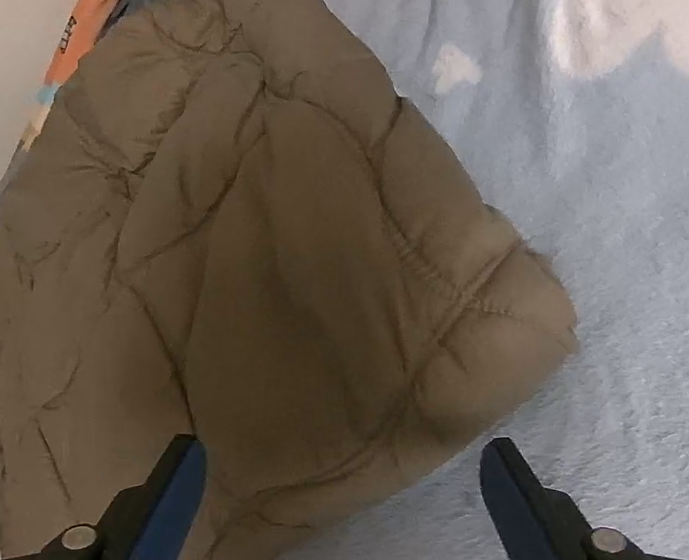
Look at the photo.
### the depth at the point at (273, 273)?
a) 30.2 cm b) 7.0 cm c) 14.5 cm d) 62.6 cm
c

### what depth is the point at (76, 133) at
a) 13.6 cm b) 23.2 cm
b

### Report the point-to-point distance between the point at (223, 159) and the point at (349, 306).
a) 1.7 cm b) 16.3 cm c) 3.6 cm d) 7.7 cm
d

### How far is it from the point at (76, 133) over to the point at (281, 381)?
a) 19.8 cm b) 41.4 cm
a

